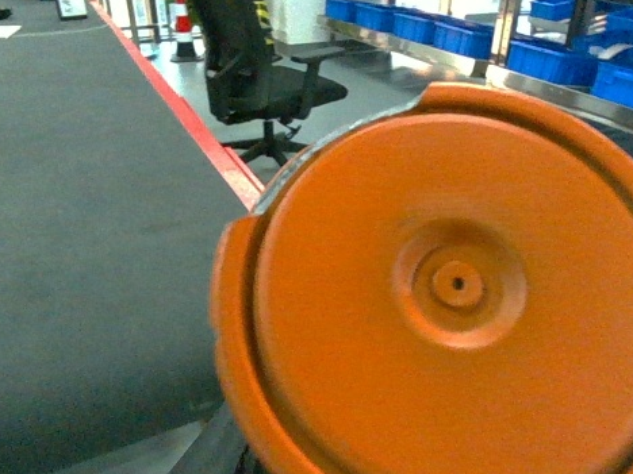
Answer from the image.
The image puts the round orange cap seen at (460, 305) at a depth of 2.7in.
From the lens, the spot at (250, 357) is about 2.7in away.
The spot at (311, 185) lies at roughly 2.7in from the camera.
Going straight from the round orange cap seen at (460, 305) to the spot at (250, 357) covers 1.1in.
Of the spot at (16, 461) and the spot at (236, 184), the shallower in depth is the spot at (16, 461).
The distance from the spot at (87, 454) to the spot at (100, 367) is 2.5in.
As the crow flies, the spot at (311, 185) to the spot at (236, 184) is 24.7in.
